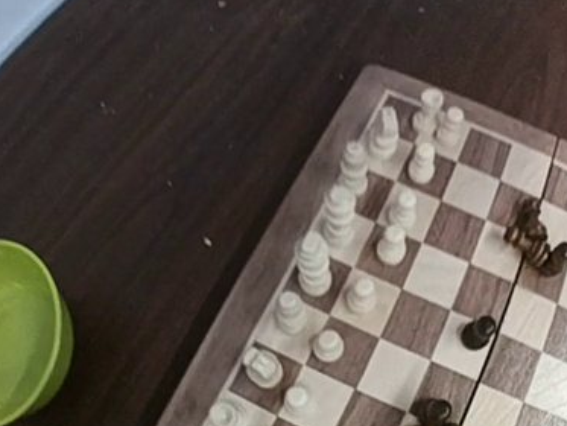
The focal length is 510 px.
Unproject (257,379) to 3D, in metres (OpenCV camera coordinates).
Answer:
(-0.013, 0.081, 0.240)

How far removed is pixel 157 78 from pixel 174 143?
68mm

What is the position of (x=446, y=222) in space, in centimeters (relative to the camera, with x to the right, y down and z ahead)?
(9.5, 0.5, 29.0)

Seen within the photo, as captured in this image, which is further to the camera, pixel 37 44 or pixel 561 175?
pixel 37 44

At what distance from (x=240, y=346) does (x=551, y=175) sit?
21.9 centimetres

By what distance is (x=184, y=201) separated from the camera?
340 mm

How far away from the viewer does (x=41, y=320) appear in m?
0.30

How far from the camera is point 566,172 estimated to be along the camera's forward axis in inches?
11.75

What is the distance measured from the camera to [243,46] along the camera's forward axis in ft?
1.31

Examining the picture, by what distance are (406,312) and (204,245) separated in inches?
5.27

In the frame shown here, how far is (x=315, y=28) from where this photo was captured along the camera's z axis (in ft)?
1.32

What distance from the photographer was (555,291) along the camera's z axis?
0.870ft

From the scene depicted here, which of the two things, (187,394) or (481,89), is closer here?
(187,394)

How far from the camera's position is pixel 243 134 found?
36.0 centimetres

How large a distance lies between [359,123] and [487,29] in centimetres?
17.0

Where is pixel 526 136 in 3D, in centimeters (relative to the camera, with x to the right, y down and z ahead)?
(16.1, -5.3, 31.3)

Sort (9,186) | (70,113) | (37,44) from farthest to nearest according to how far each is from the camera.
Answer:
1. (37,44)
2. (70,113)
3. (9,186)

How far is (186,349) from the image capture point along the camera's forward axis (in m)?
0.29

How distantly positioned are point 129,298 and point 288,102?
17.7 cm

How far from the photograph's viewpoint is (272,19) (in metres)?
0.41

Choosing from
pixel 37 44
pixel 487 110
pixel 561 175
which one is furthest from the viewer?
pixel 37 44

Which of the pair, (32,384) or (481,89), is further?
(481,89)

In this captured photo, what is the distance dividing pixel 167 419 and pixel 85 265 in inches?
4.91
